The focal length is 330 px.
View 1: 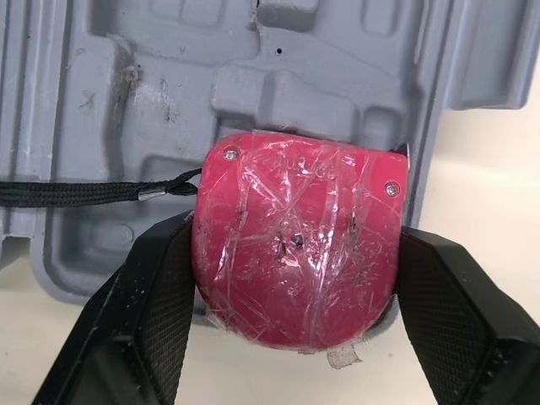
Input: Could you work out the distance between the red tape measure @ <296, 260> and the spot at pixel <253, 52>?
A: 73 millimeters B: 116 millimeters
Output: A
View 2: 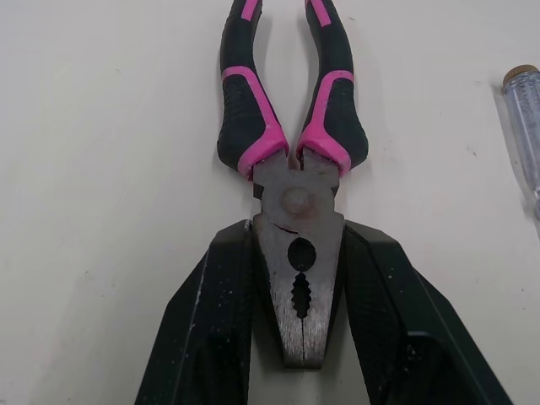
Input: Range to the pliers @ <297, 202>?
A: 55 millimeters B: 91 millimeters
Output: B
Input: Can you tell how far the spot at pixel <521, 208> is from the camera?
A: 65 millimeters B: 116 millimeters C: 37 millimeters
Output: B
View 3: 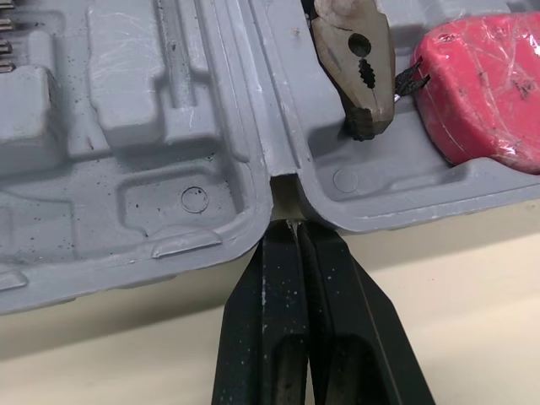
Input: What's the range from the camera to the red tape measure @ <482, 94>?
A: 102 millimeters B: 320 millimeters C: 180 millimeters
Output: A
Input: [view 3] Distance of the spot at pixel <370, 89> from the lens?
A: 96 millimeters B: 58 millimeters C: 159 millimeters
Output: A
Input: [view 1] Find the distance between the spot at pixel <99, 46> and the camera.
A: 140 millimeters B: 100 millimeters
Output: B
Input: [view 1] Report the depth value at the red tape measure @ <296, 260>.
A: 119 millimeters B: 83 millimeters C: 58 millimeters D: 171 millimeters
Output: B
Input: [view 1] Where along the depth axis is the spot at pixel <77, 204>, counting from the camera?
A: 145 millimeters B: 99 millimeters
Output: B
